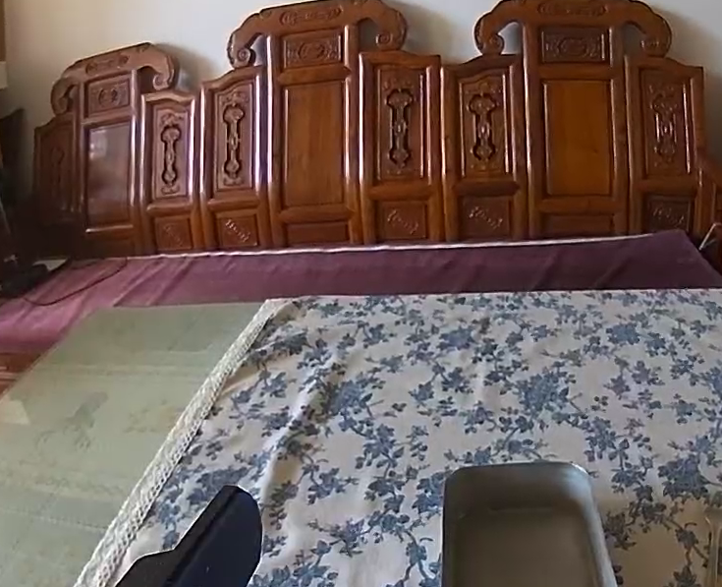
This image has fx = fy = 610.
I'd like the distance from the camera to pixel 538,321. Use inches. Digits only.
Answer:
33.0
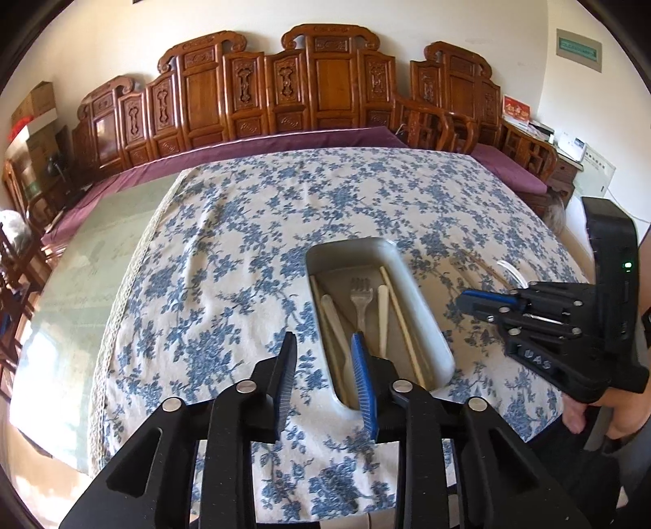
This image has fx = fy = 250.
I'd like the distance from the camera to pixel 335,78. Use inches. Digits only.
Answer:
39.7
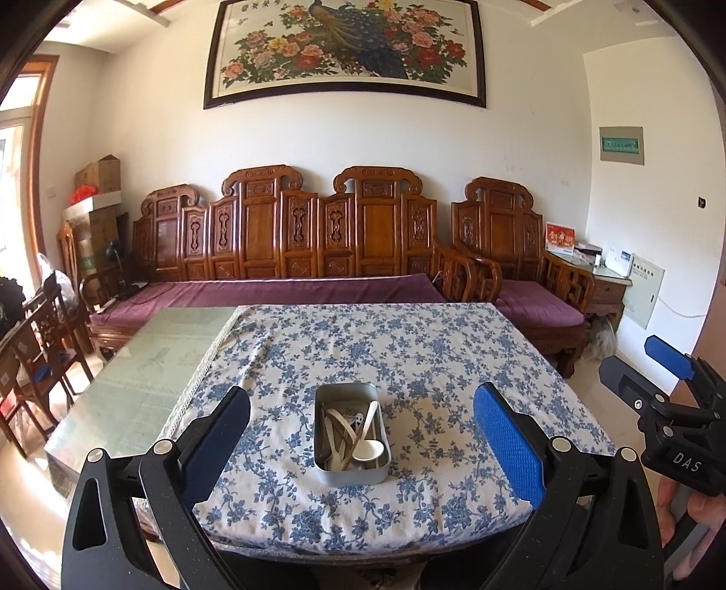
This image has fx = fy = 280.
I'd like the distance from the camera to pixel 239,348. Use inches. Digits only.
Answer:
29.2
